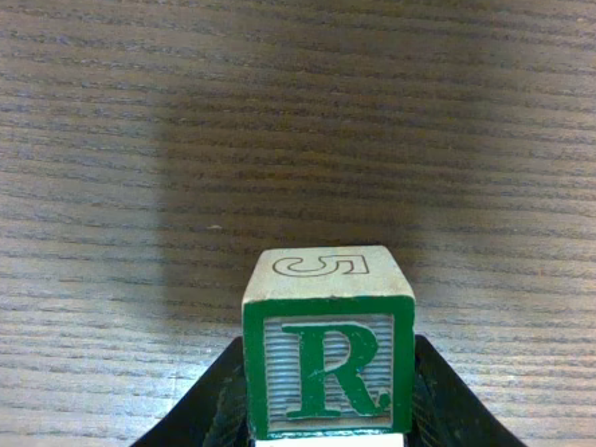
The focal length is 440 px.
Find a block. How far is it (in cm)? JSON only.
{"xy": [328, 295], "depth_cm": 7.4}
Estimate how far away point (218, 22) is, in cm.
9.3
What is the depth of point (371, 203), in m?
0.103
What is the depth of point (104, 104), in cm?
9.4
